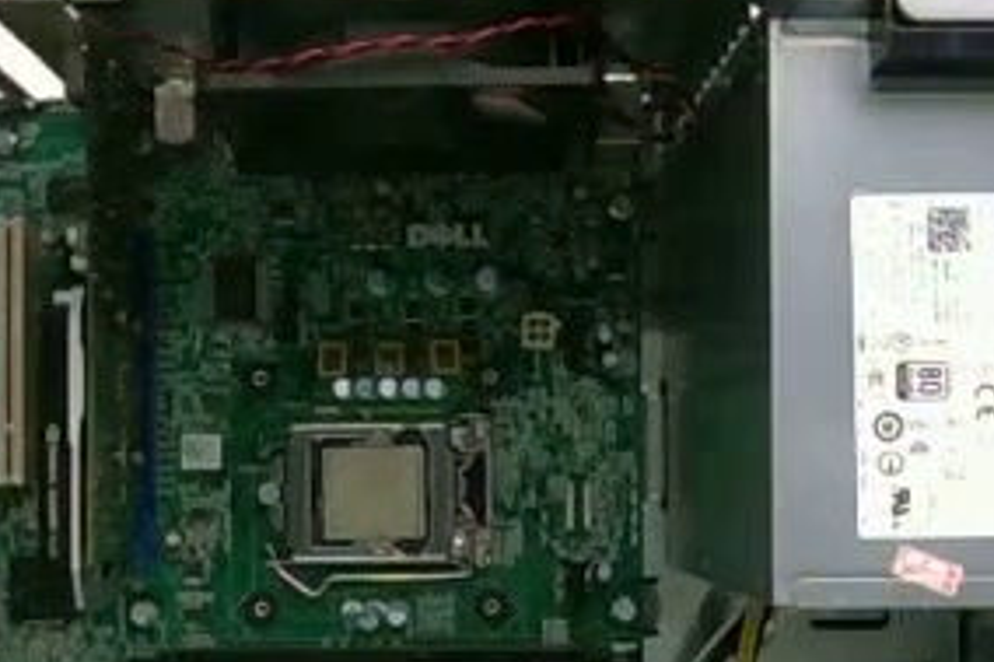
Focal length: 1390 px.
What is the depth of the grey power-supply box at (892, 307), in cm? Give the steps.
Real size: about 11.7 cm
Edge pixels: (892, 85), (892, 604)
Size in the image = 604 - 85 = 519 px
Distance = focal length * real size / size in the image = 1390 * 11.7 / 519 = 31.3 cm
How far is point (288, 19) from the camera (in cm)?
31.0
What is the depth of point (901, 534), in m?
0.311
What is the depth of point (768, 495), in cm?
31.6
